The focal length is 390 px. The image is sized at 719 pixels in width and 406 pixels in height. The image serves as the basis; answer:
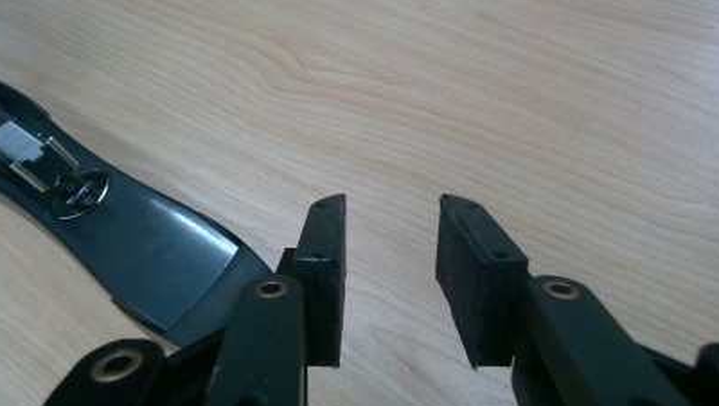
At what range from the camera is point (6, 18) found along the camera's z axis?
0.955 feet

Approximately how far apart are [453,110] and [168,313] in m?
0.174

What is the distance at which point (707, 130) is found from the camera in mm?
206

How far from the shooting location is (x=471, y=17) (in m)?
0.269

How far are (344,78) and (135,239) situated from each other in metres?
0.146

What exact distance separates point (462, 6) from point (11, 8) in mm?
341

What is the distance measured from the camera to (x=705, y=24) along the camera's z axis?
0.835 ft

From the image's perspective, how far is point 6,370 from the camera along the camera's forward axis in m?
0.155

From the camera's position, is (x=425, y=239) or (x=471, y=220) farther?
(x=425, y=239)

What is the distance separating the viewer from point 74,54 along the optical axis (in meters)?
0.265

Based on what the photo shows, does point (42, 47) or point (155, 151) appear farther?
point (42, 47)

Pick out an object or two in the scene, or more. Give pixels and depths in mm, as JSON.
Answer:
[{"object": "stapler", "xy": [133, 232], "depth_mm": 170}]

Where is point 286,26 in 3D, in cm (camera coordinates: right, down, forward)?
(-5.1, -12.4, 27.2)

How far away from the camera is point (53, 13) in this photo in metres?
0.294

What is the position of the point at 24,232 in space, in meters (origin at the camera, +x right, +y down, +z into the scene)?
(-0.163, 0.014, 0.190)

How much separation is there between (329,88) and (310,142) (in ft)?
0.142

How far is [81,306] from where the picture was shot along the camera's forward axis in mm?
168

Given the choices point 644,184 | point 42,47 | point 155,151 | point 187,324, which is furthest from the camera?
point 42,47
